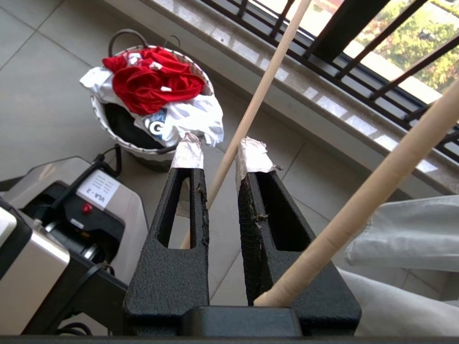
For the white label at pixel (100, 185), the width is 0.10 metres.
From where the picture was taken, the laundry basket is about 1.04 metres away.
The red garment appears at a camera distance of 0.94 metres.
